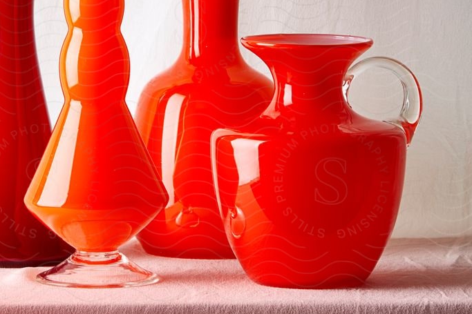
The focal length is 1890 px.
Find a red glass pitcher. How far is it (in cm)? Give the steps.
Location: (313, 168)
Endpoints: (295, 286), (335, 36)
Apparent size = √((335 - 295)² + (286 - 36)²) = 253 px
True size ≈ 16.8 cm
Depth = focal length · true size / apparent size = 1890 · 16.8 / 253 = 125.5 cm
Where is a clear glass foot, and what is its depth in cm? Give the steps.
Location: (97, 272)
Endpoints: (39, 273), (155, 273)
Apparent size = 155 - 39 = 116 px
True size ≈ 7.8 cm
Depth = focal length · true size / apparent size = 1890 · 7.8 / 116 = 127.1 cm
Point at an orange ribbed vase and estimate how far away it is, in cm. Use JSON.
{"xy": [95, 114], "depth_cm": 127.8}
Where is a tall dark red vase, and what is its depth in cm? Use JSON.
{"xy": [7, 56], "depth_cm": 133.5}
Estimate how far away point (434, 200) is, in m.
1.516
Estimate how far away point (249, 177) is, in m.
1.246
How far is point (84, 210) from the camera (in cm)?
125.9
